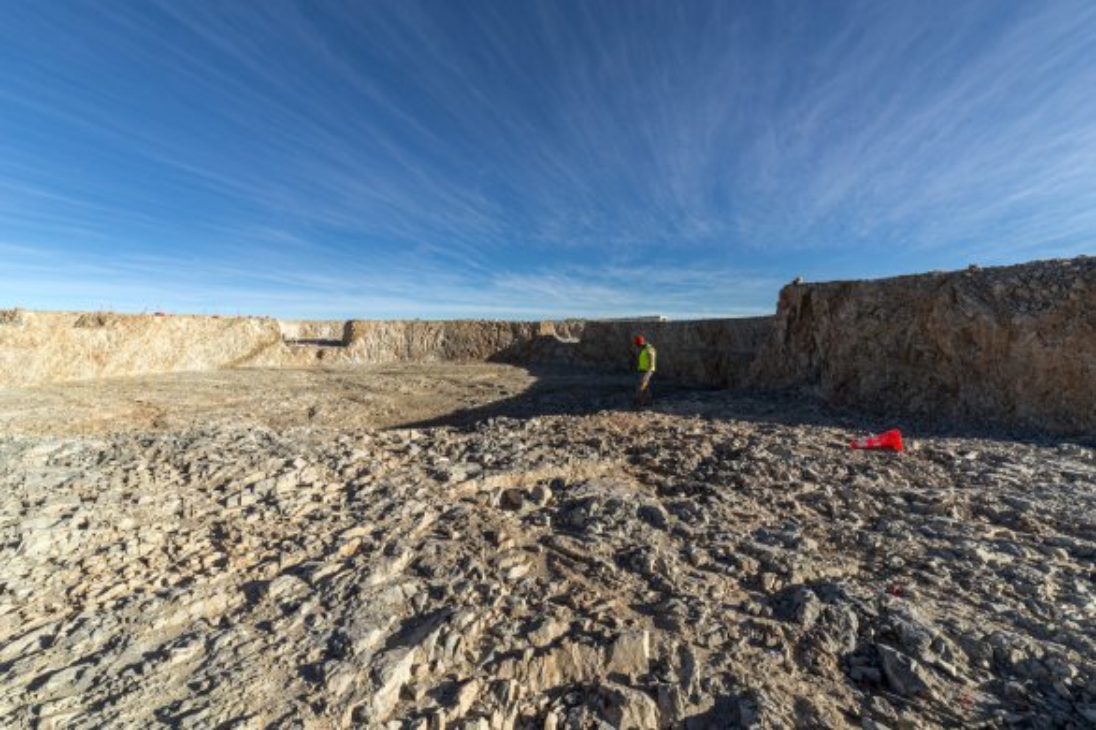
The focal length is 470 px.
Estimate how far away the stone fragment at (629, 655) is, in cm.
299.9
